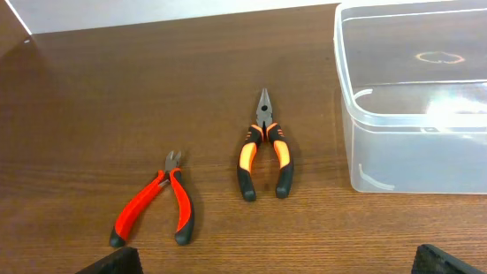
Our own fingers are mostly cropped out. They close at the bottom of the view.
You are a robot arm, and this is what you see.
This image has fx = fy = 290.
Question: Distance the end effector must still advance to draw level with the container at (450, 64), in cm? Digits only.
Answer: 26.5

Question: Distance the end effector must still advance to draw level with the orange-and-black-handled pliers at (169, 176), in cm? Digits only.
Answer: 18.0

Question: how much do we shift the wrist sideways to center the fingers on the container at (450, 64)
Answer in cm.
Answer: right 19.3

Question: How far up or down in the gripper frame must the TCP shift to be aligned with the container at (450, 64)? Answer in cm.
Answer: up 2.7

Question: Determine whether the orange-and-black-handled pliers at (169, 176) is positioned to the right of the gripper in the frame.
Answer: no

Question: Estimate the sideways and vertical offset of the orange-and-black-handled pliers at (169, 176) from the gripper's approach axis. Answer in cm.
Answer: left 11.0, down 6.9

